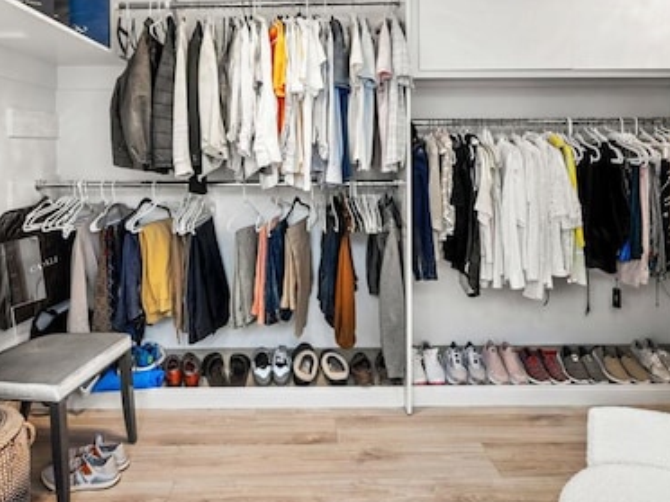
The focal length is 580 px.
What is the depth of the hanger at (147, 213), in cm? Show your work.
Opposite edges: (124, 227), (167, 206)
True size ≈ 25.6 cm
Apparent size = √((167 - 124)² + (227 - 206)²) = 48 px
Depth = focal length · true size / apparent size = 580 · 25.6 / 48 = 309.3 cm
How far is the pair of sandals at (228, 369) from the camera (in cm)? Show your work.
Opposite edges: (200, 369), (250, 369)
True size ≈ 26.2 cm
Apparent size = 250 - 200 = 50 px
Depth = focal length · true size / apparent size = 580 · 26.2 / 50 = 303.9 cm
